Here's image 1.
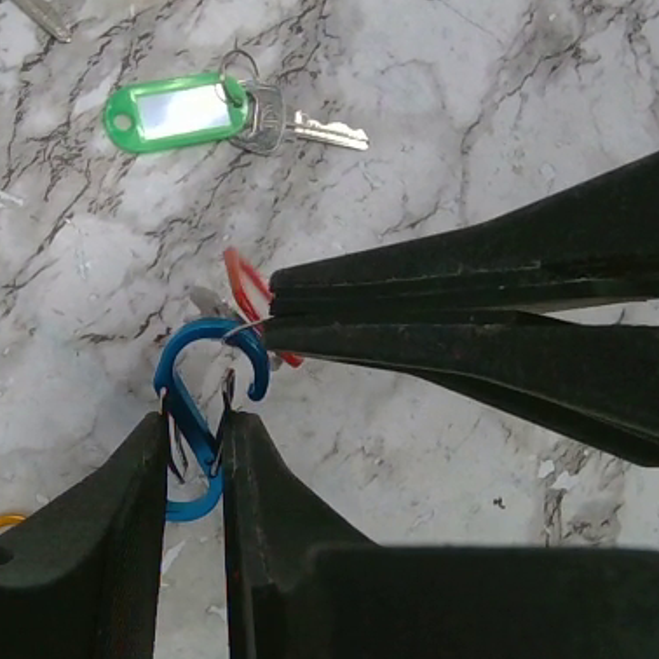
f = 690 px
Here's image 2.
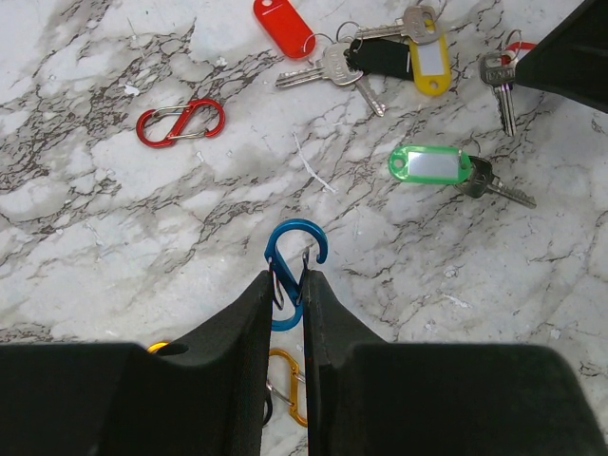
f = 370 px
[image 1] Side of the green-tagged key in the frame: left.
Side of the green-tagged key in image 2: right.
